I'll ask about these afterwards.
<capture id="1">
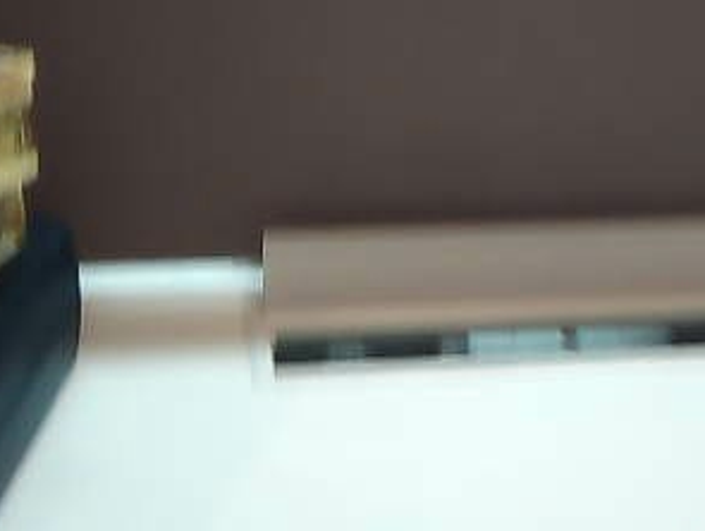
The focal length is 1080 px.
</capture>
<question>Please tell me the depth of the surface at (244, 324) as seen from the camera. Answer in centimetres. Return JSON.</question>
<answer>{"estimate_cm": 74}</answer>
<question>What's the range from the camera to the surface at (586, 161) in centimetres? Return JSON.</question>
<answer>{"estimate_cm": 79}</answer>
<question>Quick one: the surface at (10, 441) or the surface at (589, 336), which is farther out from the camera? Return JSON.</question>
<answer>{"estimate": "surface at (589, 336)"}</answer>
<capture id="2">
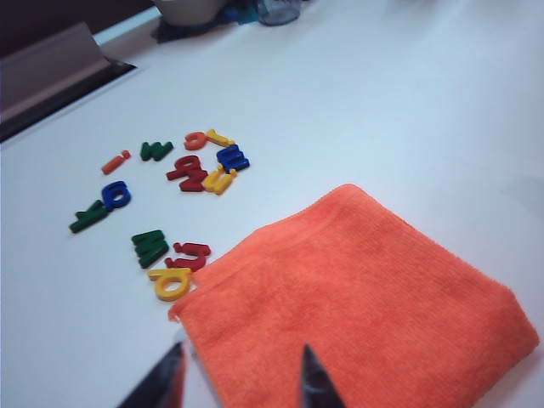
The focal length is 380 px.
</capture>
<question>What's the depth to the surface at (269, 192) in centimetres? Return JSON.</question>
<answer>{"estimate_cm": 32}</answer>
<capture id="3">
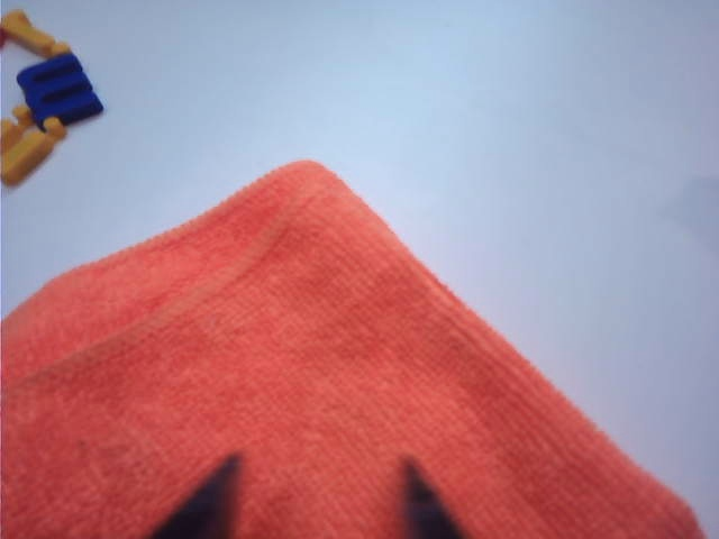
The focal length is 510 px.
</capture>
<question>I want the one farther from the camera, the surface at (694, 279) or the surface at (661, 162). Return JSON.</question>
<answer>{"estimate": "surface at (661, 162)"}</answer>
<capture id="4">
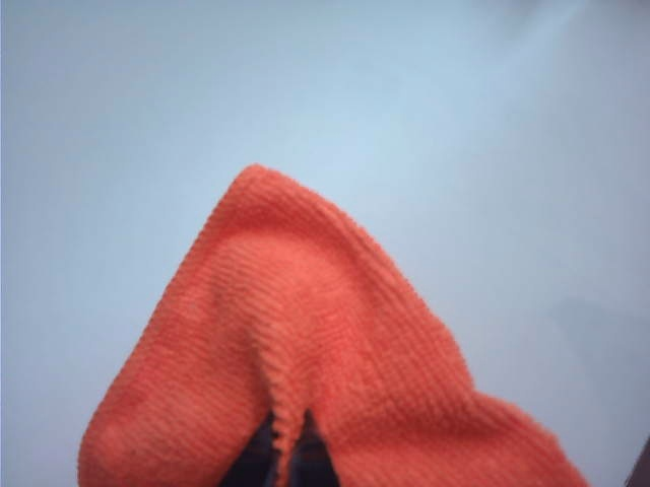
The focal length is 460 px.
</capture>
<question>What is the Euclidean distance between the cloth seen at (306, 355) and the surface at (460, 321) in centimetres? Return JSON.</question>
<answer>{"estimate_cm": 18}</answer>
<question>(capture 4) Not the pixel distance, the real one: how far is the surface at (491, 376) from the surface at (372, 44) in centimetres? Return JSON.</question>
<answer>{"estimate_cm": 29}</answer>
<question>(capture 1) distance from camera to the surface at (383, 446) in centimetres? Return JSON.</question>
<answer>{"estimate_cm": 59}</answer>
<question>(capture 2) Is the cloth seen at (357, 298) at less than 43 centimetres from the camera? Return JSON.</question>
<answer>{"estimate": true}</answer>
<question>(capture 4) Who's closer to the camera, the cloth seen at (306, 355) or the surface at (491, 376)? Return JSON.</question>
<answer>{"estimate": "cloth seen at (306, 355)"}</answer>
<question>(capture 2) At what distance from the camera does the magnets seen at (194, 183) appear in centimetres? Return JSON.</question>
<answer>{"estimate_cm": 33}</answer>
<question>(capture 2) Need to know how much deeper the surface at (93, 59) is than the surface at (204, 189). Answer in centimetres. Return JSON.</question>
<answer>{"estimate_cm": 24}</answer>
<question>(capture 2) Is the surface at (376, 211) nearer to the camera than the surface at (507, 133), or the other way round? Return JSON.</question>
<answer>{"estimate": "surface at (376, 211)"}</answer>
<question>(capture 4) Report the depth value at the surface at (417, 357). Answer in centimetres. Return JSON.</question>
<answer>{"estimate_cm": 12}</answer>
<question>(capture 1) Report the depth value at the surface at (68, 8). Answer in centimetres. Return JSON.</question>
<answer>{"estimate_cm": 69}</answer>
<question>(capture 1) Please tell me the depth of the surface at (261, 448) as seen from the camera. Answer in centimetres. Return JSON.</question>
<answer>{"estimate_cm": 59}</answer>
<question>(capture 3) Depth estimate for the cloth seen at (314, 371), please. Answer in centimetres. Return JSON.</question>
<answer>{"estimate_cm": 14}</answer>
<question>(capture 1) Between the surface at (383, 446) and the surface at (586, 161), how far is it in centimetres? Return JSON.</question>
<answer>{"estimate_cm": 30}</answer>
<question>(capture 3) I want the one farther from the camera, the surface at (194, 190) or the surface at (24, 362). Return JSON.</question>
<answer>{"estimate": "surface at (194, 190)"}</answer>
